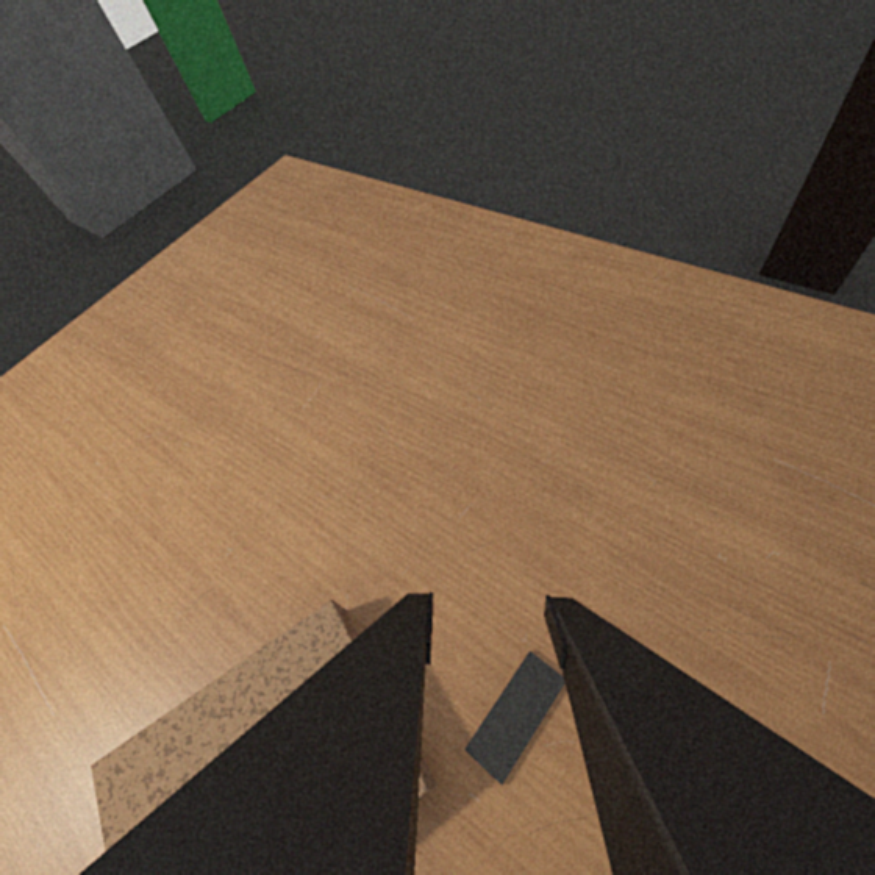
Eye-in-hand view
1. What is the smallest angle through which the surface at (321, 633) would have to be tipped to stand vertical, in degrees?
90°.
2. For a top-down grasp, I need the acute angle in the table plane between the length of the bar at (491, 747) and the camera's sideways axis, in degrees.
51°.
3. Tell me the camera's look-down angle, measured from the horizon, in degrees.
57°.
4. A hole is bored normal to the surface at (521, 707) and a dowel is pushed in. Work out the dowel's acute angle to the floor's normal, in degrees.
0°.
